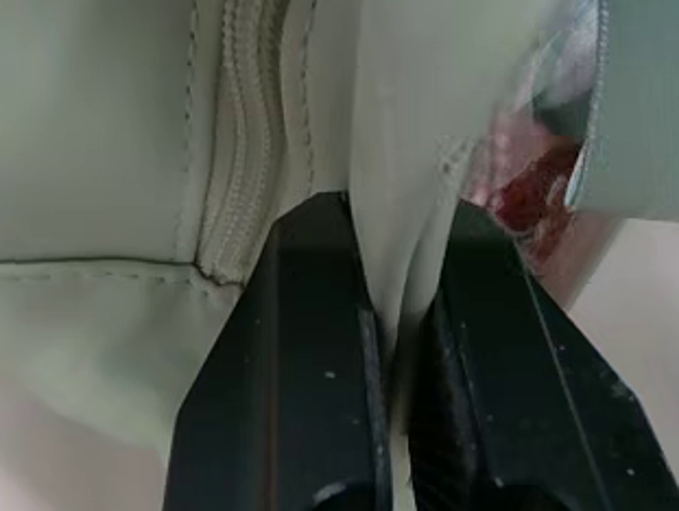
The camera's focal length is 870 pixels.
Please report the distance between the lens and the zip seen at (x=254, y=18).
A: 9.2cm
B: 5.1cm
A
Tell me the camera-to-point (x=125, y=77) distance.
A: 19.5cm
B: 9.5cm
B
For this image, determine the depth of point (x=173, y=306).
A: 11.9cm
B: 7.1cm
A
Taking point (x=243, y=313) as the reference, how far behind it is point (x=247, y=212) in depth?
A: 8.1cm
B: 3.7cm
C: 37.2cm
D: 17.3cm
B
